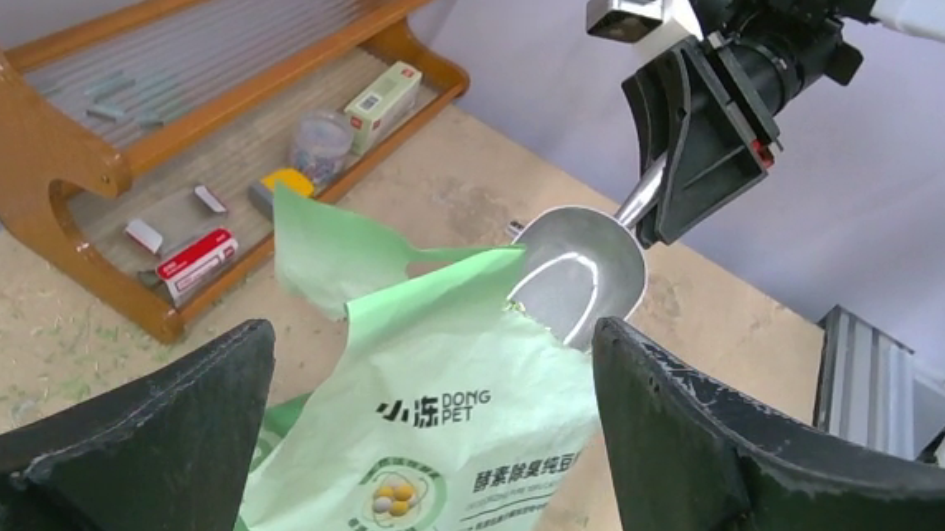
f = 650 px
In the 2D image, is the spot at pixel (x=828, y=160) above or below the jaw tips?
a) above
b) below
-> a) above
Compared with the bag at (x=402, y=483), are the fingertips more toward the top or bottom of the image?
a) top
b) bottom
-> a) top
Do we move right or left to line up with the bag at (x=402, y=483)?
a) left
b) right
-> a) left
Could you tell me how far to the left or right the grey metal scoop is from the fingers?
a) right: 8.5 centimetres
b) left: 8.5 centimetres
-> a) right: 8.5 centimetres
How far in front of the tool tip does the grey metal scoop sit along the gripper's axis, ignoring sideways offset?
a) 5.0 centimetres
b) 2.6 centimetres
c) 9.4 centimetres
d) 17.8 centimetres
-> d) 17.8 centimetres
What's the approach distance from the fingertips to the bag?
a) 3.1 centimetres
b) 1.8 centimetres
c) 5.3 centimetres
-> a) 3.1 centimetres
